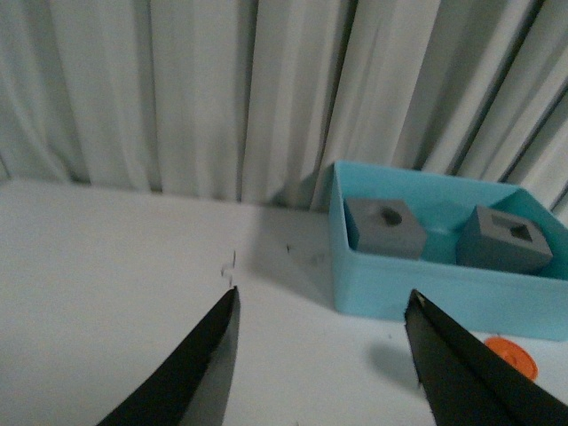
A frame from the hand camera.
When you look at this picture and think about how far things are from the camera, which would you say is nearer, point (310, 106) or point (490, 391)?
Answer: point (490, 391)
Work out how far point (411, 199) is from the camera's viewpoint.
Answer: 59.6 centimeters
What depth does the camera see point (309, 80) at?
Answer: 48.5 centimeters
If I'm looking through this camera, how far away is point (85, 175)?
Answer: 59.5 centimeters
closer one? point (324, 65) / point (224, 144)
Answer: point (324, 65)
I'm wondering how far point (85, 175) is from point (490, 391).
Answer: 65.7 centimeters
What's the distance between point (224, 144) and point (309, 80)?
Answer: 15.8 centimeters
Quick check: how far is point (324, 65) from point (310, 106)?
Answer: 5.8 centimeters
